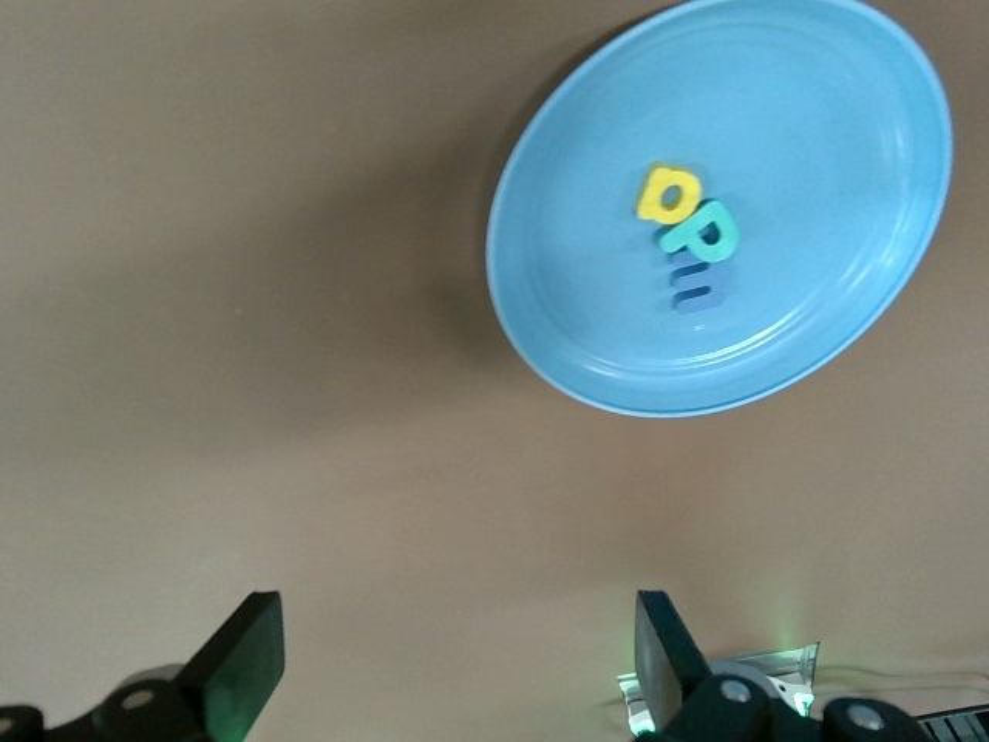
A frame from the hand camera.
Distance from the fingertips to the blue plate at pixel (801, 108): twenty-three centimetres.
